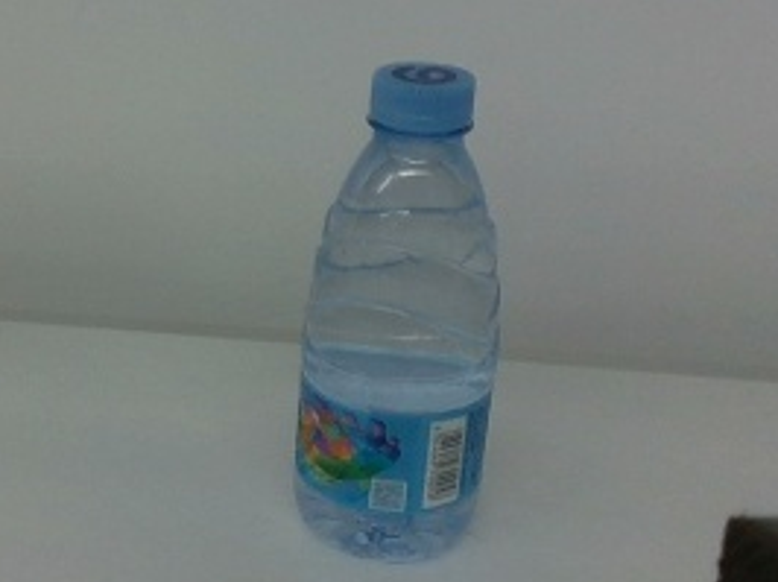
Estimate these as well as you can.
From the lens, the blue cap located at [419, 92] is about 0.425 m away.
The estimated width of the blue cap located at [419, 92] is 0.032 m.
